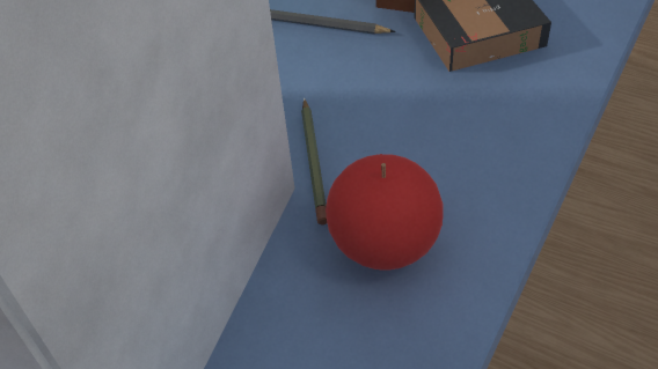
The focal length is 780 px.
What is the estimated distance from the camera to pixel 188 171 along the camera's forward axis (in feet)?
1.221

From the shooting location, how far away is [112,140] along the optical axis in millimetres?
302

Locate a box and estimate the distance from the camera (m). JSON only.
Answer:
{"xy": [481, 21], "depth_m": 0.603}

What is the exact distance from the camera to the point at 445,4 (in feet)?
2.034

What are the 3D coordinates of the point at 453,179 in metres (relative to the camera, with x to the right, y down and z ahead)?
(0.084, -0.003, 0.534)

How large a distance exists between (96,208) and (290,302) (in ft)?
0.650

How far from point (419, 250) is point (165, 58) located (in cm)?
20.2

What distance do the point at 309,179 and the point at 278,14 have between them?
183mm

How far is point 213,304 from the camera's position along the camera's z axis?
44.4 cm

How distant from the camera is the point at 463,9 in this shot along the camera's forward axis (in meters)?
0.614

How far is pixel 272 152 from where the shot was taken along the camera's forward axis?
478mm

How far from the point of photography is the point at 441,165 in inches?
21.37

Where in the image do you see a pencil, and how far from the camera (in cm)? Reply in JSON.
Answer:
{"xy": [328, 22], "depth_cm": 64.4}

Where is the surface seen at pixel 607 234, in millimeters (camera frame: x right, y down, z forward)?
(468, 83, 1338)

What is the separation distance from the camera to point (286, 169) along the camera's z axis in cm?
51.1
